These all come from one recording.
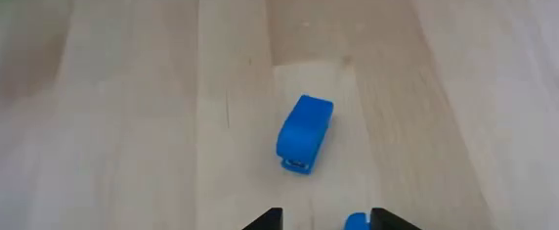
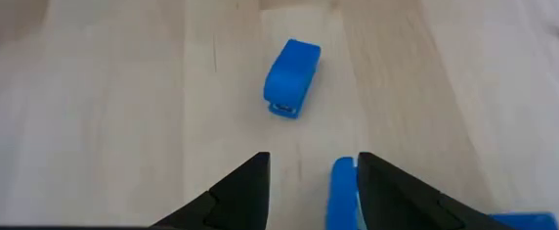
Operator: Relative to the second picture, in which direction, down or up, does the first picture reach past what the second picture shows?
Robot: Up
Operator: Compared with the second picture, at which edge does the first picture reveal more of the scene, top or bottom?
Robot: Top
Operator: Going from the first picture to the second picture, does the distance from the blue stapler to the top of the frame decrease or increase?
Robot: Decrease
